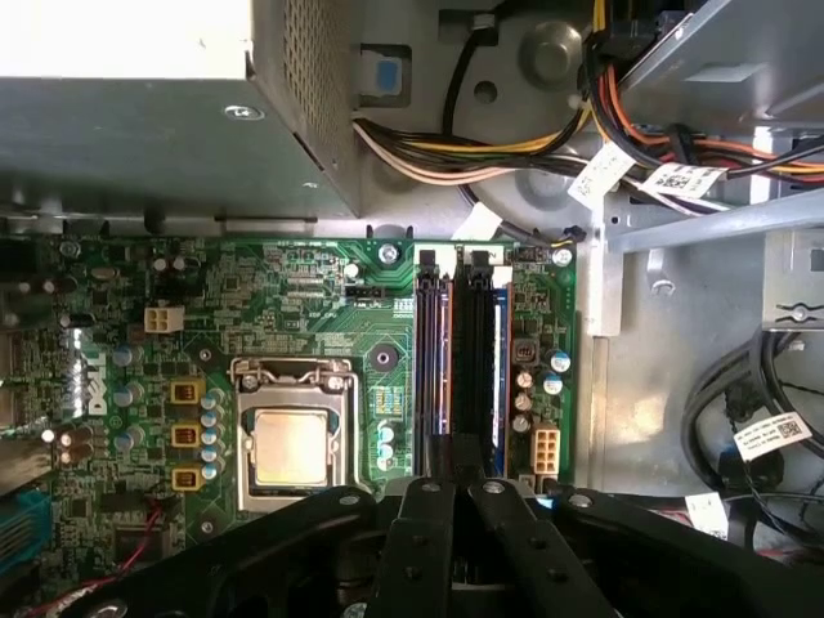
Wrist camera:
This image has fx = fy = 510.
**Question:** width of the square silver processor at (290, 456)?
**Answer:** ~3 centimetres

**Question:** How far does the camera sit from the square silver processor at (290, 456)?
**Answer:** ~21 centimetres

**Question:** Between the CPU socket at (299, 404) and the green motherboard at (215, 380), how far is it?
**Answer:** ~4 centimetres

